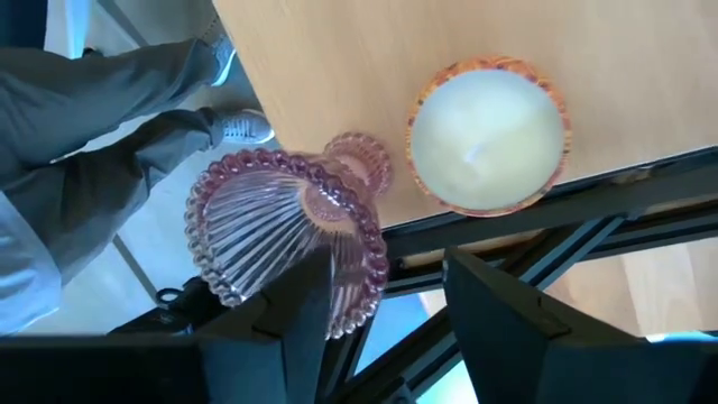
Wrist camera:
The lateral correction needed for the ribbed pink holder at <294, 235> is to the left.
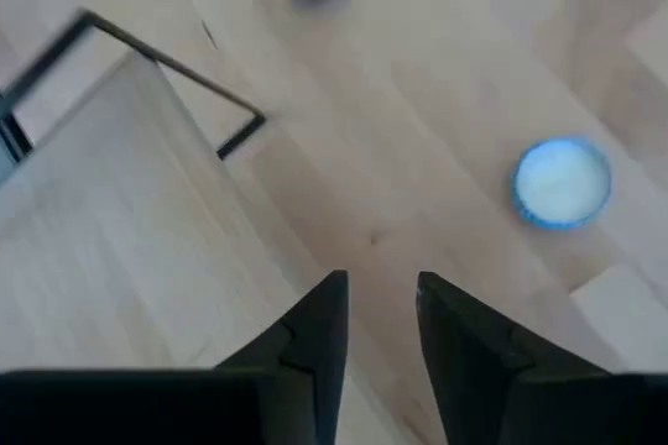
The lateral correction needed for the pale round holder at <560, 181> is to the right.
